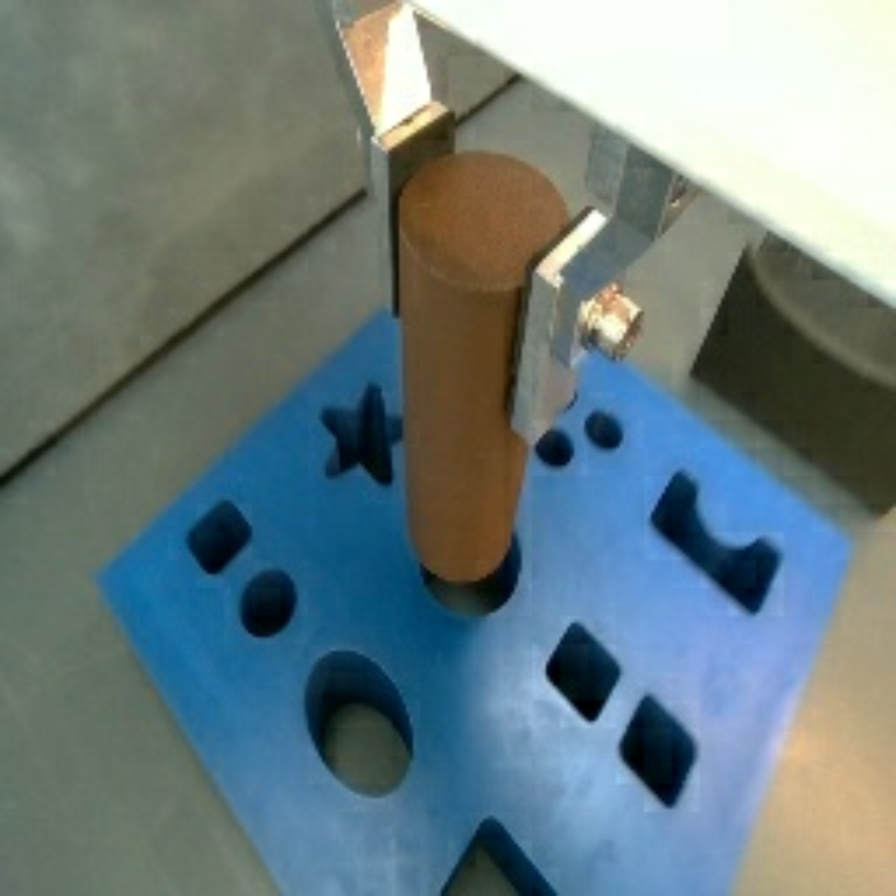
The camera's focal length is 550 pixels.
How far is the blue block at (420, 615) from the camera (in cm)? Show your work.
Real span ≈ 24.9 cm
Edges: (160, 521), (778, 746)
Span in pixels = √((778 - 160)² + (746 - 521)²) = 658 px
Depth = focal length × real span / span in pixels = 550 × 24.9 / 658 = 20.8 cm
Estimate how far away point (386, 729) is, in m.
0.241
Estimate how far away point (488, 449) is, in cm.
15.0
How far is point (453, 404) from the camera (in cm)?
14.0
